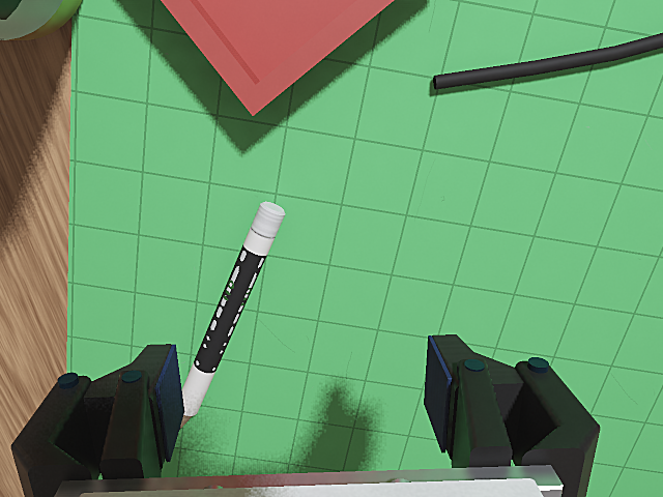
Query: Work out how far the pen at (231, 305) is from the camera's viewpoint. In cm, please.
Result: 21.8 centimeters
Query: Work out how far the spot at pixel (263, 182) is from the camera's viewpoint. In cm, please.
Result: 21.2 centimeters
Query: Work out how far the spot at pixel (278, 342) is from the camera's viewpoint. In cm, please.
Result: 23.7 centimeters
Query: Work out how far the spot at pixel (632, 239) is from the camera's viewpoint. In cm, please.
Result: 22.7 centimeters
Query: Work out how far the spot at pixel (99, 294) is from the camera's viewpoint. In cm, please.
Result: 22.5 centimeters
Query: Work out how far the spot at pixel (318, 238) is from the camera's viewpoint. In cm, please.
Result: 22.1 centimeters
